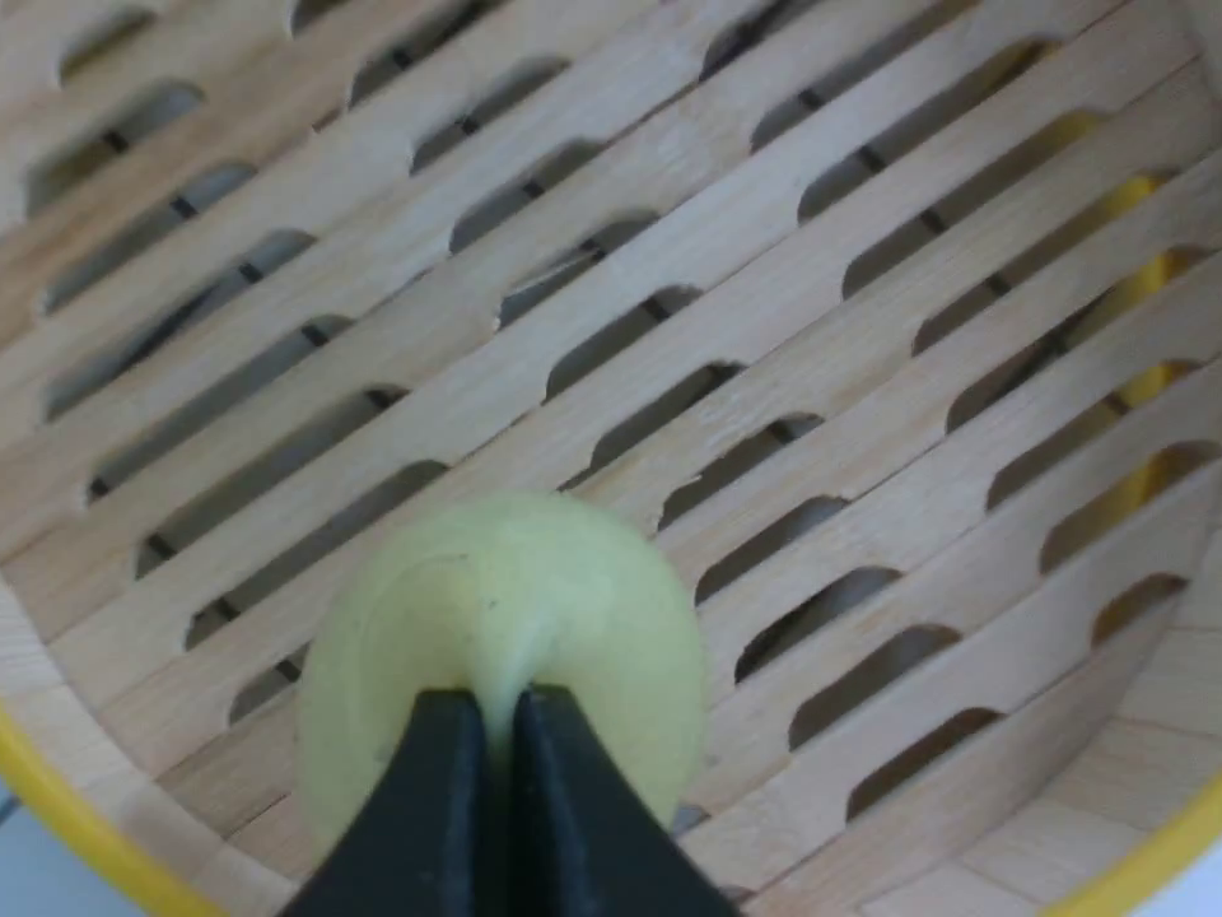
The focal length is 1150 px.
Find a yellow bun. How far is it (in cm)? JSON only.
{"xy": [516, 594], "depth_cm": 11.9}
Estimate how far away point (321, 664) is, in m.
0.13
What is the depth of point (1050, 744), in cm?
18.4
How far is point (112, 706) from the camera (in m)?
0.18
